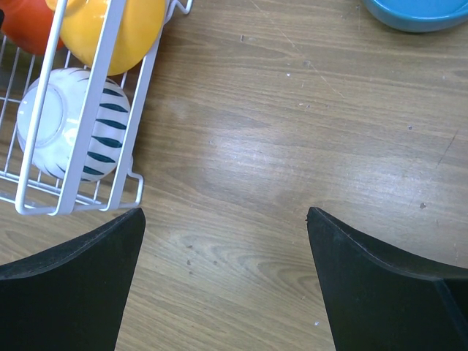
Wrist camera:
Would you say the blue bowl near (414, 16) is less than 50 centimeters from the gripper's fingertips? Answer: yep
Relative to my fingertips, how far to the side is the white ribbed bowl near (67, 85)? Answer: 5.4 inches left
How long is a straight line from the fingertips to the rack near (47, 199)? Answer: 12.4 inches
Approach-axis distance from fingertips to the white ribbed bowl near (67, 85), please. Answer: 5.4 inches
